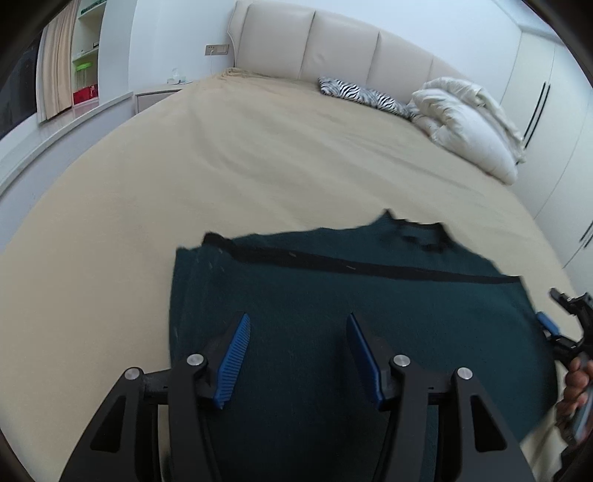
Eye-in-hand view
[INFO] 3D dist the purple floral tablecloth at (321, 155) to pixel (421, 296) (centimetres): No purple floral tablecloth in this image.
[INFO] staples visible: Nope.
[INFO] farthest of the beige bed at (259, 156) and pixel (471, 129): pixel (471, 129)
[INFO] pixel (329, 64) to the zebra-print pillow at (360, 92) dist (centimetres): 39.0
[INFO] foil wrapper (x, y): No foil wrapper visible.
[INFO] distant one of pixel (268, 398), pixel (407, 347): pixel (407, 347)
